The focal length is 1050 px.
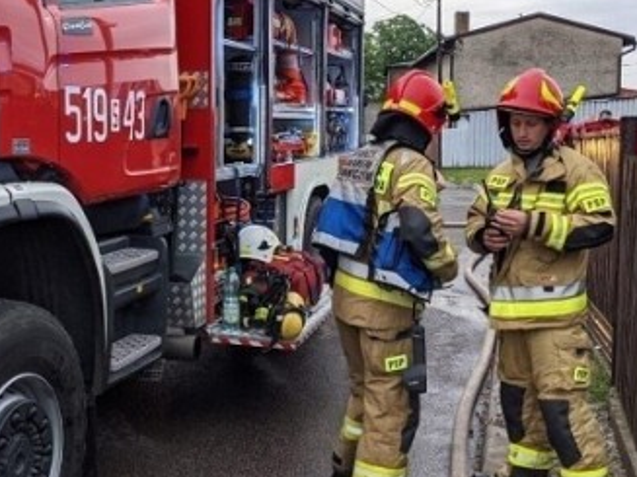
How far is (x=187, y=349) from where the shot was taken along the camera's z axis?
4.81 metres

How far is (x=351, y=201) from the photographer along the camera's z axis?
157 inches

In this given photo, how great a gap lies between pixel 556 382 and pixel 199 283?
177 centimetres

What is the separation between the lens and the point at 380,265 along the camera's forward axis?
382cm

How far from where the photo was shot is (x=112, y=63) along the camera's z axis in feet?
12.8

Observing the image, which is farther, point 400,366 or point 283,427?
point 283,427

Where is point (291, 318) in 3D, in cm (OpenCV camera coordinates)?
(-14, 40, 522)

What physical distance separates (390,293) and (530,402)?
0.75 metres

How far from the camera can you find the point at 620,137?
21.1 feet

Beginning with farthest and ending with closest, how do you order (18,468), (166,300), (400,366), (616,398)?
(616,398) > (166,300) > (400,366) > (18,468)

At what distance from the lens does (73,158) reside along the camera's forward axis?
143 inches

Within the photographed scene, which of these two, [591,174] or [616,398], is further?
[616,398]

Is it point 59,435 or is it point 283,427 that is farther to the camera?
point 283,427

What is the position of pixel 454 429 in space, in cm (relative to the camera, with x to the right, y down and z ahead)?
(65, 91, 509)

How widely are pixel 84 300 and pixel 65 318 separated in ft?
0.31

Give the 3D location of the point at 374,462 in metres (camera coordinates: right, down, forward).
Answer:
(0.20, 0.82, 3.87)

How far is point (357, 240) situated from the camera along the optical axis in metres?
3.93

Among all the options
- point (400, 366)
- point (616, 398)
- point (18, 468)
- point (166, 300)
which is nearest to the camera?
point (18, 468)

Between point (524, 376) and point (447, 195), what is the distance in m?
18.1

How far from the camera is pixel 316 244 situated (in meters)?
4.08

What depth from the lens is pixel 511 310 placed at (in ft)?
13.0

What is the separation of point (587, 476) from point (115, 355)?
184cm

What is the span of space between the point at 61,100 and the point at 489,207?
1.67 meters
